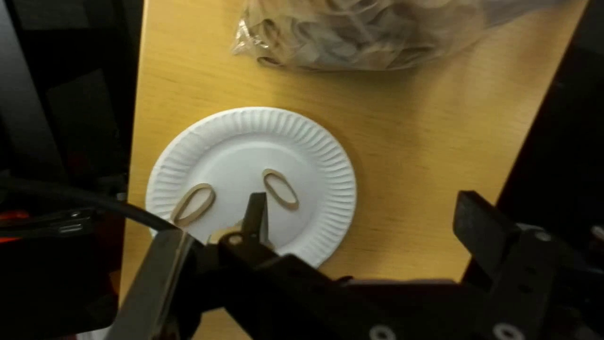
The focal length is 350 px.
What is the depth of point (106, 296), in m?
0.387
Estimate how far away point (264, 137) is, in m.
0.359
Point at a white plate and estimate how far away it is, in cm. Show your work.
Pixel: (248, 140)
Opposite edges: (159, 157), (356, 200)
Apparent size = √((356 - 159)² + (200 - 157)²) = 202 px
True size ≈ 21.8 cm
Depth = focal length · true size / apparent size = 350 · 21.8 / 202 = 37.8 cm
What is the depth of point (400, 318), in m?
0.084
